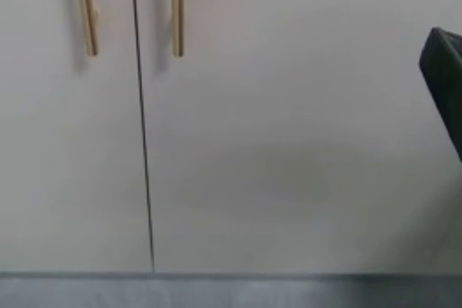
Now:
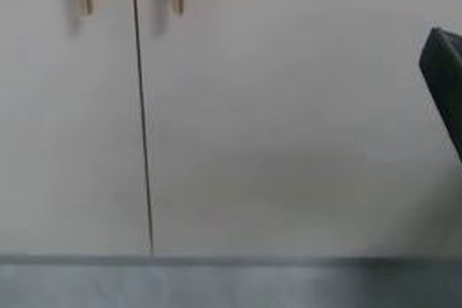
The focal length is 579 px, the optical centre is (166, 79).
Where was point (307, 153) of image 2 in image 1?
[301, 177]
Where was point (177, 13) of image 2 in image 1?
[178, 55]
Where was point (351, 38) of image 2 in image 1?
[343, 73]
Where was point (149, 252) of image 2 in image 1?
[150, 267]
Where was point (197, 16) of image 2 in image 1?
[196, 55]
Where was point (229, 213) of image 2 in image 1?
[227, 232]
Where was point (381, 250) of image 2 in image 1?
[374, 267]
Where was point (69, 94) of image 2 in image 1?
[75, 125]
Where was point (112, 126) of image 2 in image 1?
[115, 153]
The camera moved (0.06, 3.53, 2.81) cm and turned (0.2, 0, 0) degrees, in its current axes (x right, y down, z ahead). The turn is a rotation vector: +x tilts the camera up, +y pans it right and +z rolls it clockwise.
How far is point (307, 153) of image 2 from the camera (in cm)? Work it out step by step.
Same point in image 1: (301, 177)
Lens distortion: small
Corrected for the turn = (301, 177) rotated by (-0.2, 0, 0) degrees = (301, 179)
Shift in y = 179 − 153 = 26 px
Pixels from centre = 179 − 79 = 100 px
Depth = (focal length × move down − pixels from centre × move ahead) / shift = (579 × 3.53 − 100 × 2.81) / 26 = (2043.87 − 281) / 26 = 1762.87 / 26 = 67.8 cm
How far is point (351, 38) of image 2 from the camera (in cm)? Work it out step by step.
Same point in image 1: (343, 73)
Lens distortion: small
Corrected for the turn = (343, 73) rotated by (-0.2, 0, 0) degrees = (343, 75)
Shift in y = 75 − 38 = 37 px
Pixels from centre = 75 − 79 = -4 px
Depth = (focal length × move down − pixels from centre × move ahead) / shift = (579 × 3.53 − (-4) × 2.81) / 37 = (2043.87 − (-11.24)) / 37 = 2055.11 / 37 = 55.5 cm
